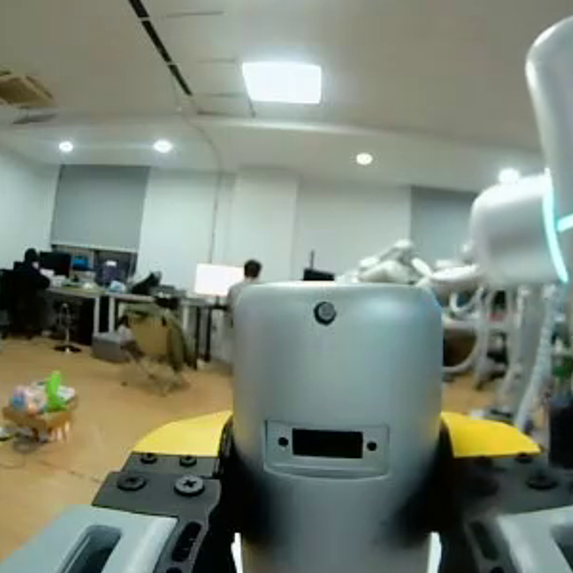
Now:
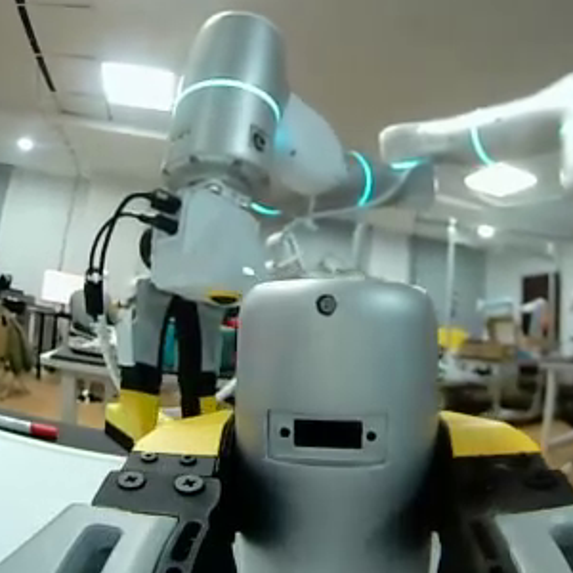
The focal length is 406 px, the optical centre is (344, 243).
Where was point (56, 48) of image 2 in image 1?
[189, 55]
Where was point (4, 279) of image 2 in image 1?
[154, 277]
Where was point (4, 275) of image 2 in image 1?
[153, 273]
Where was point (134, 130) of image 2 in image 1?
[280, 124]
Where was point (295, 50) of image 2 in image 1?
[445, 36]
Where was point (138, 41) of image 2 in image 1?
[280, 39]
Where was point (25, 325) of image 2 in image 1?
[181, 320]
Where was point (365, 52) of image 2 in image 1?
[516, 34]
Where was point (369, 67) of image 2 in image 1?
[520, 48]
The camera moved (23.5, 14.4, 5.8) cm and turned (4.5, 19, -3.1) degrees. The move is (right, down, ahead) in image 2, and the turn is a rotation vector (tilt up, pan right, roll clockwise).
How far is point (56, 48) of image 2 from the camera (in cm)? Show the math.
In image 1: (189, 55)
Lens distortion: too large to triangulate
Depth ~ 214.0 cm
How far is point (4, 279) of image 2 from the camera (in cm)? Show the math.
In image 1: (154, 277)
Lens distortion: too large to triangulate
Depth ~ 343.9 cm
